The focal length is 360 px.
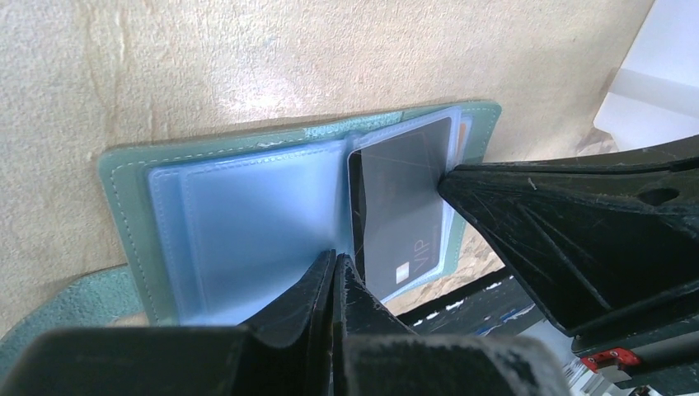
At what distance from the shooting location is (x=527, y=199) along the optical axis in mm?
136

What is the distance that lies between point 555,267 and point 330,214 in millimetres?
91

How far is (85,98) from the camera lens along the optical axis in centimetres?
8.5

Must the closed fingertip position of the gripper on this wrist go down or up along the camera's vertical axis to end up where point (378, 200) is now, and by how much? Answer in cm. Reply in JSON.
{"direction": "up", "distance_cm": 2.4}

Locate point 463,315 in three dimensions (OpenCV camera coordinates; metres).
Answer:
(0.088, 0.093, 0.286)

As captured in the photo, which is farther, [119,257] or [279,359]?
[119,257]

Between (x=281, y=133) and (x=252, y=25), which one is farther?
(x=281, y=133)

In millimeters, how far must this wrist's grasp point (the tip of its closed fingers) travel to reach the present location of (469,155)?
86

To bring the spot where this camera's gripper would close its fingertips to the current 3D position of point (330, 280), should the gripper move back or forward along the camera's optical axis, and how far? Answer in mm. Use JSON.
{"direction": "back", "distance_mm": 41}

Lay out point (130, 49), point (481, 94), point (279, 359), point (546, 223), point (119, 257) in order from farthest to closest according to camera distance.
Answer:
1. point (481, 94)
2. point (546, 223)
3. point (119, 257)
4. point (130, 49)
5. point (279, 359)

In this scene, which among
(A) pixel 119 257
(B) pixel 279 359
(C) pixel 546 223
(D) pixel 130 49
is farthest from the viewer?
(C) pixel 546 223

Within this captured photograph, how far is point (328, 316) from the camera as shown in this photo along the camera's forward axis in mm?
88

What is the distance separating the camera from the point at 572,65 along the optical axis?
0.189 meters

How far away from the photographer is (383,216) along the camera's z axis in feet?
0.512

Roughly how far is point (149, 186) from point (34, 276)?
1.62 inches

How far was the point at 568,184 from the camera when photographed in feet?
0.414

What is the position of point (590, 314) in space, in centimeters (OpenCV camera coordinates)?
(8.9, 4.3, 13.3)

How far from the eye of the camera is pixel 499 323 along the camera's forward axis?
1.105ft

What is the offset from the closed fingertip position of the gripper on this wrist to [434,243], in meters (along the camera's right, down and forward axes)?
(0.052, -0.001, 0.046)

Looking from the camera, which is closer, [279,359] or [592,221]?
[279,359]

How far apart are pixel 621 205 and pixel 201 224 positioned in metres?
0.134

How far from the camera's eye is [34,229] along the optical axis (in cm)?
9.3

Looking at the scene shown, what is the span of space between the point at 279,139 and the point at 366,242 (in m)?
0.063

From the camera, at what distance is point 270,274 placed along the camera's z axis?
0.139m

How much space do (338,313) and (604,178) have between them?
103mm

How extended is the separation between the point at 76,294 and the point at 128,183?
1.61 inches

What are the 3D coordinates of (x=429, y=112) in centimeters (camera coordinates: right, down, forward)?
(3.1, -3.7, 14.8)
